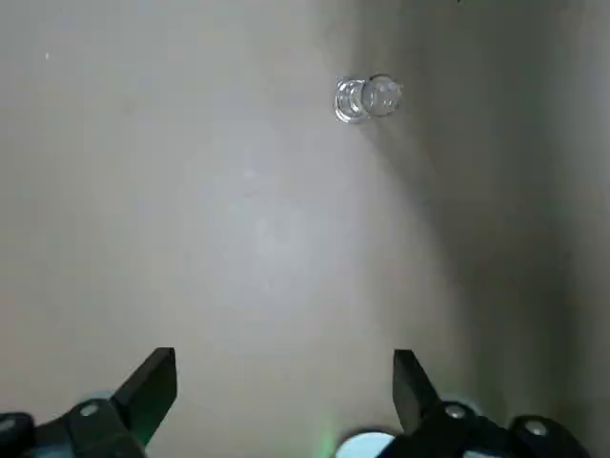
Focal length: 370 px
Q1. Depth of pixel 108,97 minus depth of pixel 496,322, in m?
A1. -0.094

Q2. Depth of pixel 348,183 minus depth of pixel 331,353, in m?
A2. -0.098

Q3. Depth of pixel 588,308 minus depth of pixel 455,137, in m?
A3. 0.078

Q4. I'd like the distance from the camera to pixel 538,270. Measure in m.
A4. 0.568

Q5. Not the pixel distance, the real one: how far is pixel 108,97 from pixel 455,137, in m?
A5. 0.482

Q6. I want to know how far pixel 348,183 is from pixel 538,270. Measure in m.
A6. 0.328

